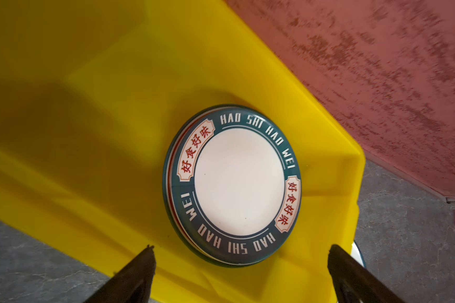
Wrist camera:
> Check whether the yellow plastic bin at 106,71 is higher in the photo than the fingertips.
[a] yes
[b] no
a
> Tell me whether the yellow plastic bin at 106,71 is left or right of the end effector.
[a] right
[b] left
b
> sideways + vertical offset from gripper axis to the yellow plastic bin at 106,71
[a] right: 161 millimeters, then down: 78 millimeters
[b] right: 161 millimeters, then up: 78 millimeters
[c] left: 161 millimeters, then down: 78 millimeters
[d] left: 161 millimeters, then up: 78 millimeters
d
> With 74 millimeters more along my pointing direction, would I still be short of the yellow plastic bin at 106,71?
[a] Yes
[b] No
a
